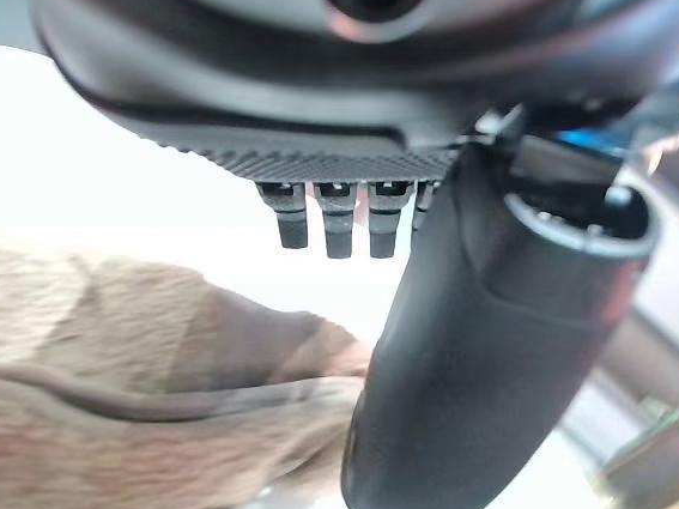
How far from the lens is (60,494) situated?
10.0 cm

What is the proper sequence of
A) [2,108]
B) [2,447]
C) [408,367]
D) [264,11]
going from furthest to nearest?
[2,108] → [2,447] → [408,367] → [264,11]

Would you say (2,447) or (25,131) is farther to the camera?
(25,131)

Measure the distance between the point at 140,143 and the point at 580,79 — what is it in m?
0.225

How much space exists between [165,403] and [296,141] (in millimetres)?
90

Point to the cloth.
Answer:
(125, 376)

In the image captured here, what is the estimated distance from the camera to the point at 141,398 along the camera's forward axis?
0.362ft

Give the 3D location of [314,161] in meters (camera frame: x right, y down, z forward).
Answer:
(-0.005, -0.020, 0.078)

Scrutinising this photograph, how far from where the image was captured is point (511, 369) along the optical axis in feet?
0.188

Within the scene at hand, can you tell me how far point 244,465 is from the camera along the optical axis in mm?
109

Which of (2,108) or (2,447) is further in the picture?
(2,108)

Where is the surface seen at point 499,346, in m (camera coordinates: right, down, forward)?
(0.026, 0.015, 0.056)

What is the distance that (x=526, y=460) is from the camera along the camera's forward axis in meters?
0.064

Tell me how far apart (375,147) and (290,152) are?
1.7cm

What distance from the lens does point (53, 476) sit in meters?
0.099

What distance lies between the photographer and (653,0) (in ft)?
0.129

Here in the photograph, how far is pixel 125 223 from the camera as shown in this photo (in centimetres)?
19.7

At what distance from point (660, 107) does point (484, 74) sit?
2.8cm
